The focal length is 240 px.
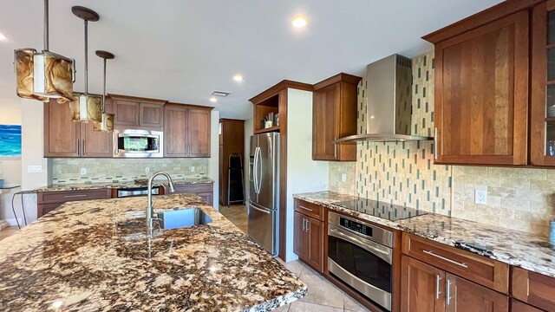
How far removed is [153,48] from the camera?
2156 millimetres

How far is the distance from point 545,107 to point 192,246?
212cm

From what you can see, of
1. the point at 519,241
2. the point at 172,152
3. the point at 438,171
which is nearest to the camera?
the point at 519,241

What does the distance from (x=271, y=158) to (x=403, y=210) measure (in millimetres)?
1678

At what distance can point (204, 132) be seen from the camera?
4742mm

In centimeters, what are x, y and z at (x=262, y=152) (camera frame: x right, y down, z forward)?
(-22, -4, 348)

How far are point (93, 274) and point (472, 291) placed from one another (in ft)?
6.55

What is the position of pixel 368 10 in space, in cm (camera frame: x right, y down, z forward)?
(60, -95, 158)

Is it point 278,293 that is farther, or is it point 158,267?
point 158,267

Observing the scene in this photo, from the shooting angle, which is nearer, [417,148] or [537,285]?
[537,285]

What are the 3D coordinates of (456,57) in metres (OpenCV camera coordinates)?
(1.34, -0.73, 1.79)

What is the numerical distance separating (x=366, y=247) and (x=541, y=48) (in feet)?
5.84

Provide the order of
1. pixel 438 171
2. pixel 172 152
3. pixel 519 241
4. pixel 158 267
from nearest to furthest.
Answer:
pixel 158 267
pixel 519 241
pixel 438 171
pixel 172 152

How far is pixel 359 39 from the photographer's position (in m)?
1.98

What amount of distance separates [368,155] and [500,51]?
4.98 ft

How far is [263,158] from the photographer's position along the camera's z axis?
3459 mm

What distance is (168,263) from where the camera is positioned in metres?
1.05

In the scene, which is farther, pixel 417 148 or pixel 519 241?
pixel 417 148

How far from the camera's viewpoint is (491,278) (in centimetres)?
136

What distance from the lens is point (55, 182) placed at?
3.90 meters

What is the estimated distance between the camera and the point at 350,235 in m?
2.31

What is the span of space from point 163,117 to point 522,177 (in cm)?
469

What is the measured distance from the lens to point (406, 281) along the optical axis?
71.7 inches
